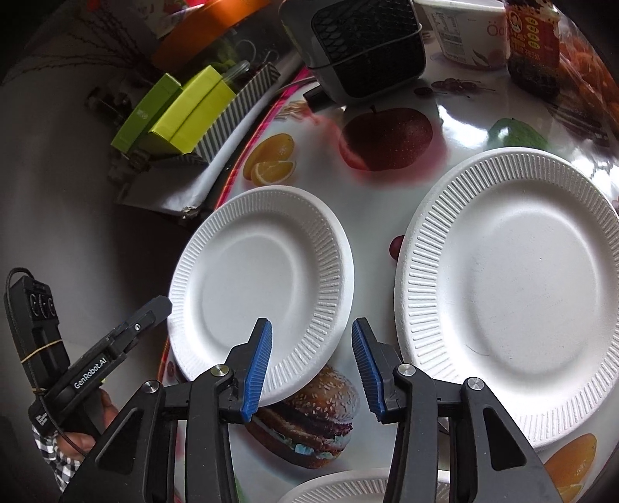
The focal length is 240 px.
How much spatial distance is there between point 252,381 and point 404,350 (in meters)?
0.07

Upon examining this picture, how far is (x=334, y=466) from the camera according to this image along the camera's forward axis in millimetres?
109

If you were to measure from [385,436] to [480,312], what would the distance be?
0.285ft

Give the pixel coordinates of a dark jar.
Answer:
[533, 50]

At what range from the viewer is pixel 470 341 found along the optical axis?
3.87 inches

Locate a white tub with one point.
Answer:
(464, 35)

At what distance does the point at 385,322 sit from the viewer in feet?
0.42

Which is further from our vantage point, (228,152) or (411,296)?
(228,152)

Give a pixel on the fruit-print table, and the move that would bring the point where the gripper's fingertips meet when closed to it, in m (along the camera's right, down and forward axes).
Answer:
[457, 128], offset (0.117, -0.144, 0.011)

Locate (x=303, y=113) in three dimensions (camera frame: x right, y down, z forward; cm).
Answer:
(-0.6, -16.9, 23.2)

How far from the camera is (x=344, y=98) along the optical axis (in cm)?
18.4

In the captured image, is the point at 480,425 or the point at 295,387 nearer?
the point at 480,425

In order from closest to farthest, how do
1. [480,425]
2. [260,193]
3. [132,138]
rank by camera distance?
[480,425] < [260,193] < [132,138]

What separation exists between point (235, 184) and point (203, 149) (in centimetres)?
12.1

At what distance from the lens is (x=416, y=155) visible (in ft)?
0.50

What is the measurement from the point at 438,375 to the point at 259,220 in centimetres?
17.2

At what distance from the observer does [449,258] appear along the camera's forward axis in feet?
0.38

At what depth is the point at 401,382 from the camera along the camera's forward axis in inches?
2.61

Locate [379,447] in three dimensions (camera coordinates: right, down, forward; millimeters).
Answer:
(41, 107, 103)

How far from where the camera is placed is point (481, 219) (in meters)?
0.11
